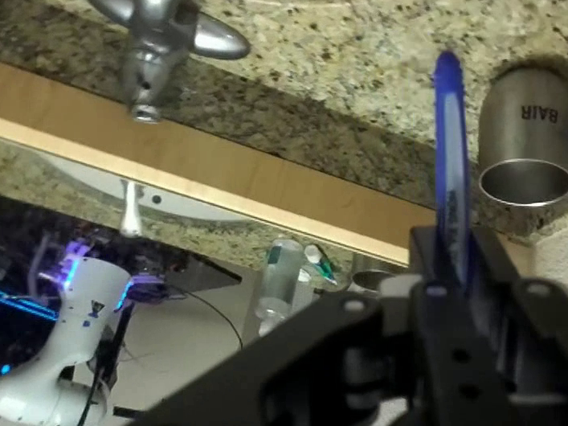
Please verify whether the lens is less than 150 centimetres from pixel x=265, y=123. Yes.
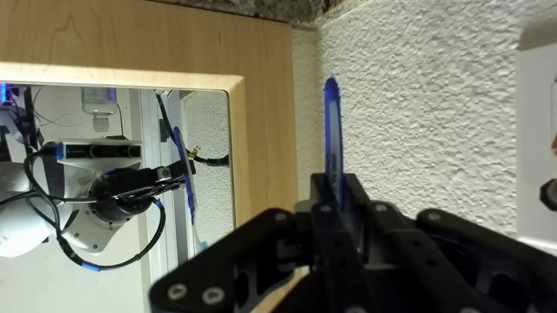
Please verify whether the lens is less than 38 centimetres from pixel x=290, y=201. Yes.
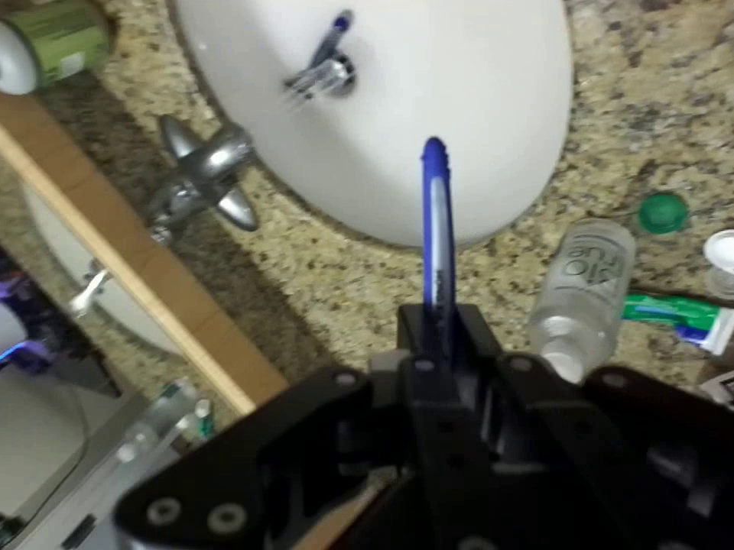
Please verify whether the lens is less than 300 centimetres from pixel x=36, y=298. Yes.
